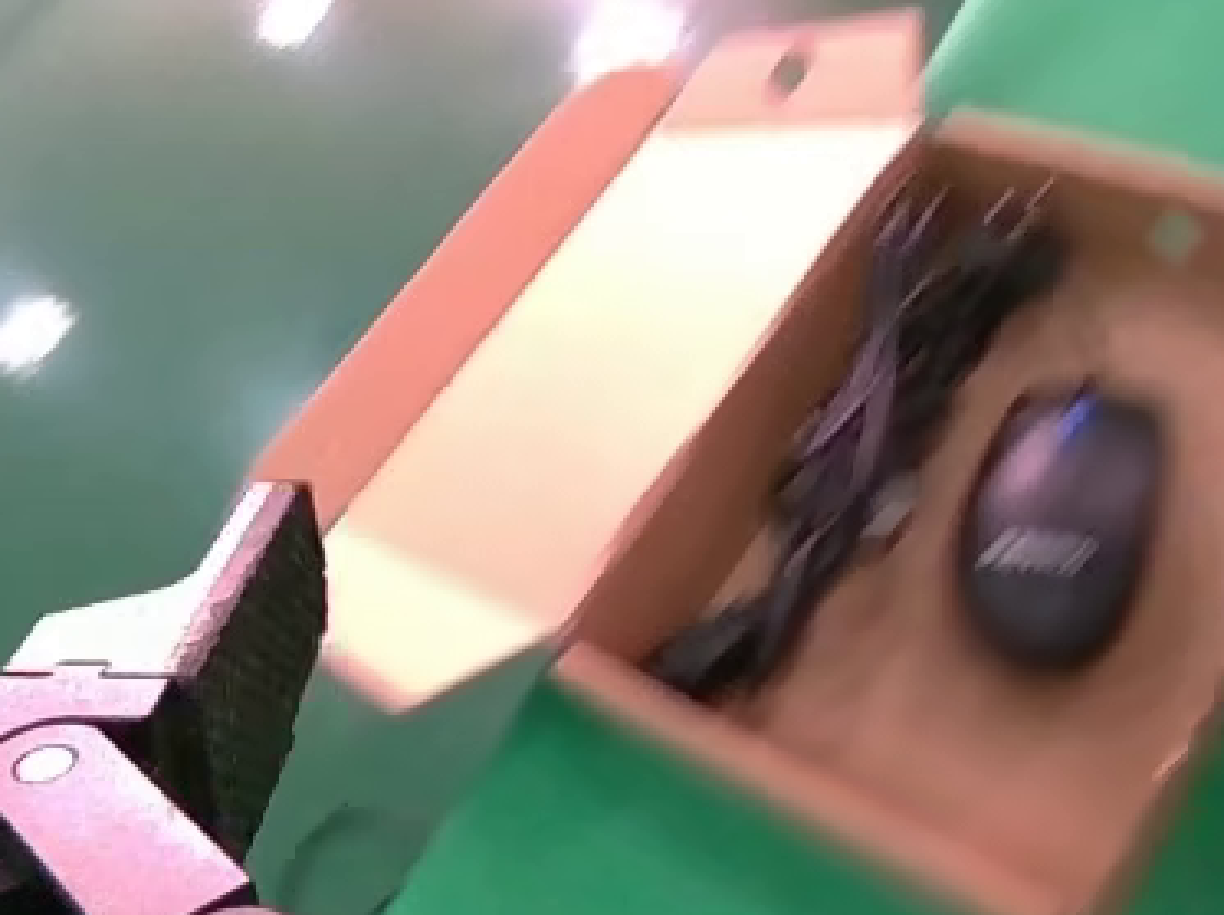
how wide would u say the mouse at <1061, 506> is 5.5 cm
Please tell me whether the mouse at <1061, 506> or the box at <539, 441> is farther from the camera. the box
How long is it, the mouse at <1061, 506>? 9.0 cm
